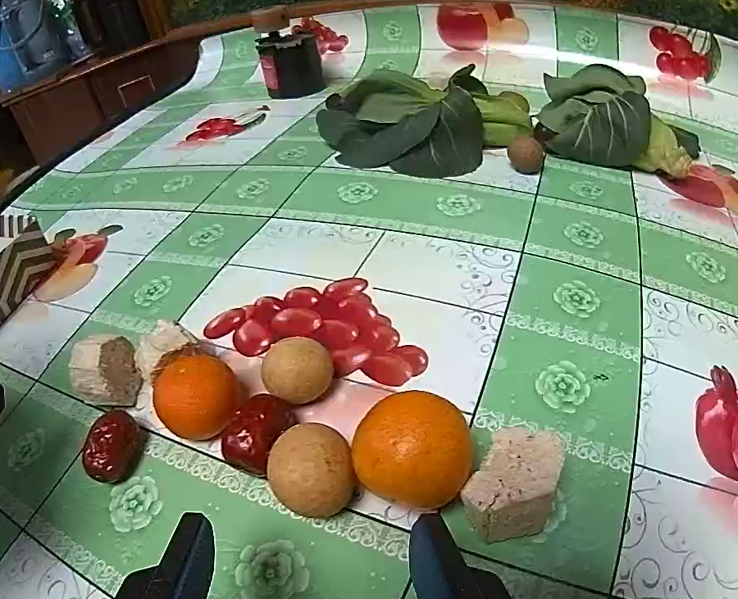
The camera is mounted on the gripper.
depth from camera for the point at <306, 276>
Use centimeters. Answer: 23.0
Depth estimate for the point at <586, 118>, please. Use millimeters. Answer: 287
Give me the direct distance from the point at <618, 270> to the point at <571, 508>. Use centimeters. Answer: 12.5
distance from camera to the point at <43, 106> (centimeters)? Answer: 128.0
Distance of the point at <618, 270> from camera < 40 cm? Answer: yes
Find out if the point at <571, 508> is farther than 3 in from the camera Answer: yes
